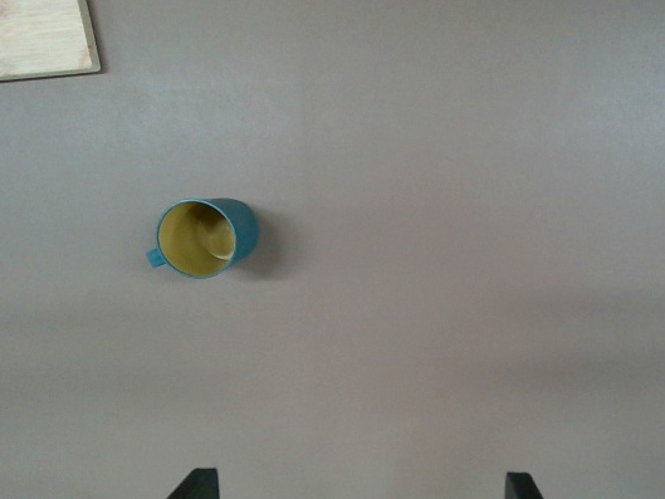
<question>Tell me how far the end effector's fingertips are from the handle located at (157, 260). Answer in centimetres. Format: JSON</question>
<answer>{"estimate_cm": 44.8}</answer>
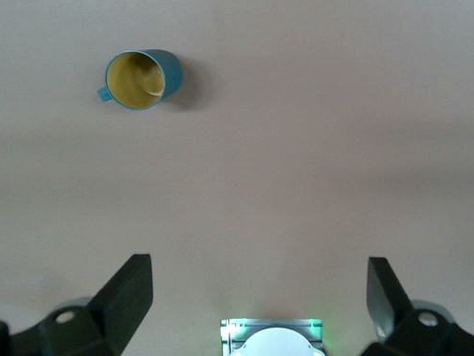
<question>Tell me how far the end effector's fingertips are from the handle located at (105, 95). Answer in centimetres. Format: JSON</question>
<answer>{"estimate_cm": 44.3}</answer>
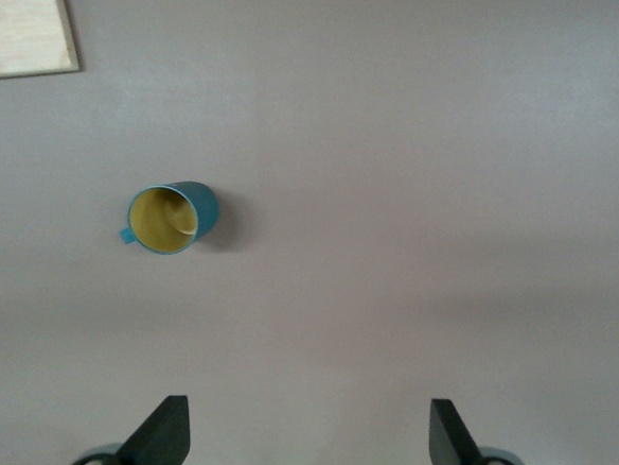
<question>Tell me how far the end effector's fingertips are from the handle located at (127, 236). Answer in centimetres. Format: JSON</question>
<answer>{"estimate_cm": 42.1}</answer>
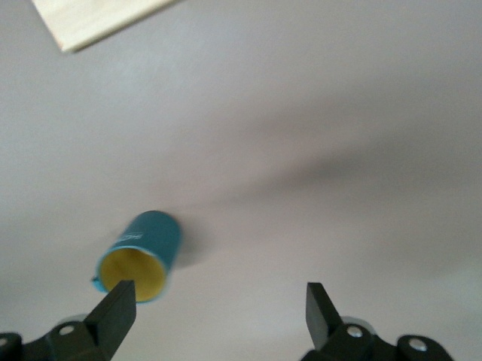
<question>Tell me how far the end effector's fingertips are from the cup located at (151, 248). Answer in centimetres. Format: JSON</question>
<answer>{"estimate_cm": 17.6}</answer>
